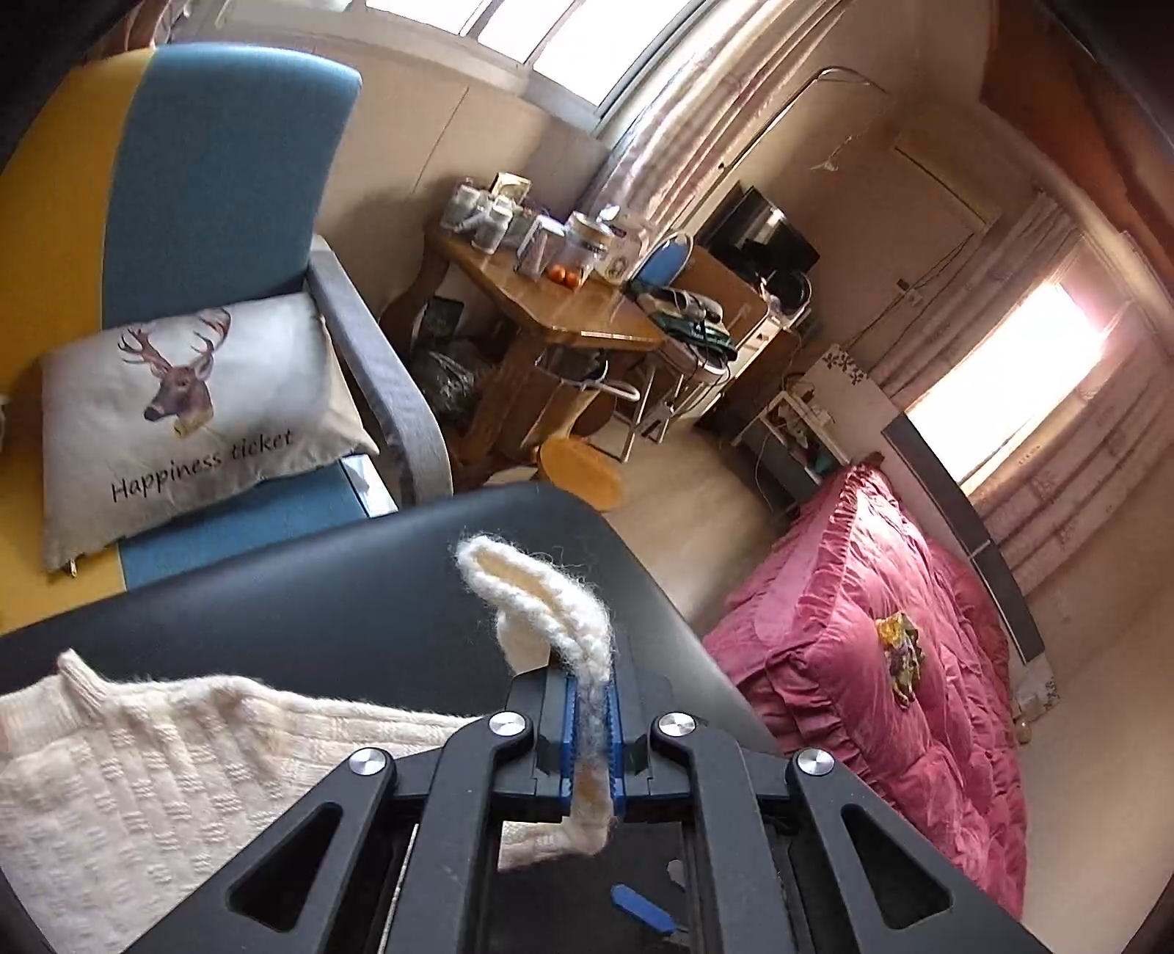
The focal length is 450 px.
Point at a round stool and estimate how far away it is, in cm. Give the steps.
Location: (572, 465)
Opposite edges: (539, 448), (623, 493)
Apparent size = sqrt((623 - 539)**2 + (493 - 448)**2) = 95 px
Real size ~ 24.8 cm
Distance from the camera = focal length * real size / apparent size = 450 * 24.8 / 95 = 117.5 cm
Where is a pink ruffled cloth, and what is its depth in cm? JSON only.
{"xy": [797, 641], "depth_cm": 76.7}
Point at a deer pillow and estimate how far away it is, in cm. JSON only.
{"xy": [271, 382], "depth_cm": 47.9}
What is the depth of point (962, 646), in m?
1.19
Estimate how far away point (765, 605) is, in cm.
104.7
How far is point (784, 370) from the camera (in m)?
2.29
